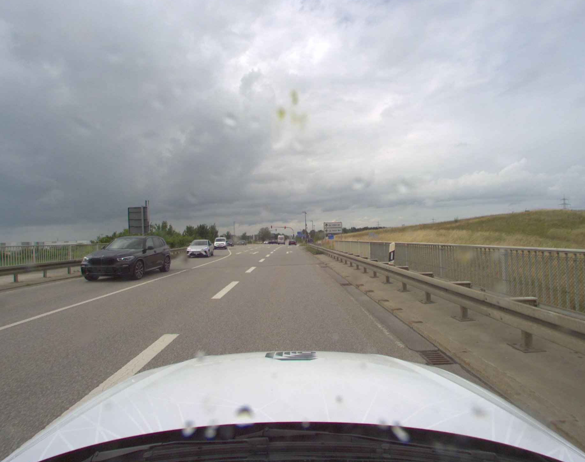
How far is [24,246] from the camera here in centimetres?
1439

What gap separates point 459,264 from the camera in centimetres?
688

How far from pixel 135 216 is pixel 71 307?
92.4 feet

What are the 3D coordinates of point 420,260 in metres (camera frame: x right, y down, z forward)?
(3.67, 0.86, 8.97)

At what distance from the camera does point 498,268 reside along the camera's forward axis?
5.62 m

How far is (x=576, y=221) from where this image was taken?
173ft

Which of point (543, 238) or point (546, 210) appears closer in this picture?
point (543, 238)

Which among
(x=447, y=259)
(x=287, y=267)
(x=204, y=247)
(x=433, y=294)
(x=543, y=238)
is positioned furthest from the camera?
(x=543, y=238)

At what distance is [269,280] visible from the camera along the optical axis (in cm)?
1137

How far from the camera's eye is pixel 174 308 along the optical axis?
678cm

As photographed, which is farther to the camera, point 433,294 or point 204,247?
point 204,247

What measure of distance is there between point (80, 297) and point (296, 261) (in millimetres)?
13473

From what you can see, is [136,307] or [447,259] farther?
[447,259]

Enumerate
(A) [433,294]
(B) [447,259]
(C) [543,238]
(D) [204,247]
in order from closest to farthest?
(A) [433,294] → (B) [447,259] → (D) [204,247] → (C) [543,238]

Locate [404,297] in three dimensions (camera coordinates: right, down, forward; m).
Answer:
(2.53, 1.49, 7.03)

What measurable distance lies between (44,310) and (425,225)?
7451 cm

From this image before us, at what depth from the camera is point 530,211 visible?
72.8m

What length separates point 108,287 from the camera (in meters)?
10.0

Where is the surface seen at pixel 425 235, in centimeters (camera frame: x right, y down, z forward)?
(1678, 57, 3964)

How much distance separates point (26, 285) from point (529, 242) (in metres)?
43.6

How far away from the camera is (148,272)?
12.7m

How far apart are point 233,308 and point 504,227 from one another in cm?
5521

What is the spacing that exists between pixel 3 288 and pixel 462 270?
13.4 meters
